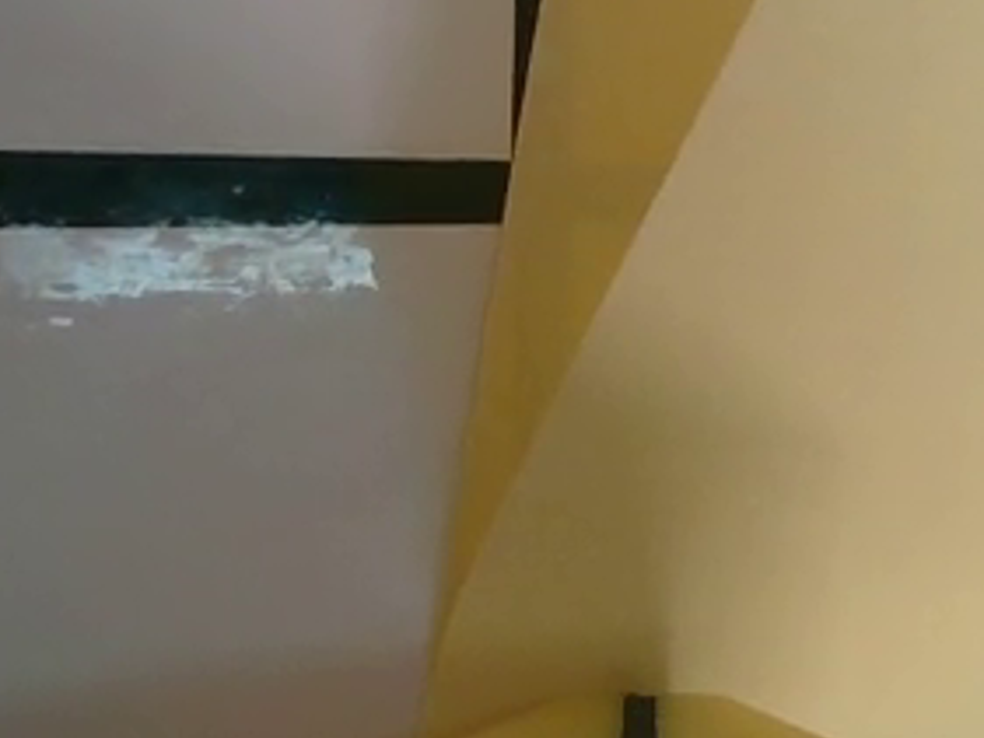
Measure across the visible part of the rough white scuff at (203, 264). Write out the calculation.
Actual size ≈ 2.1 cm
Edges: (1, 267), (372, 262)
Size in the image = √((372 - 1)² + (267 - 262)²) = 371 px
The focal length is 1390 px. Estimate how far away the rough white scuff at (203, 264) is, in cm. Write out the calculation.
Depth = focal length · actual size / size in the image = 1390 · 2.1 / 371 = 7.9 cm
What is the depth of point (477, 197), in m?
0.087
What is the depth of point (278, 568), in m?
0.081
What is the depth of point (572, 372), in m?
0.088
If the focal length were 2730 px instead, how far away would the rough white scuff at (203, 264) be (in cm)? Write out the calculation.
Depth = focal length · actual size / size in the image = 2730 · 2.1 / 371 = 15.5 cm
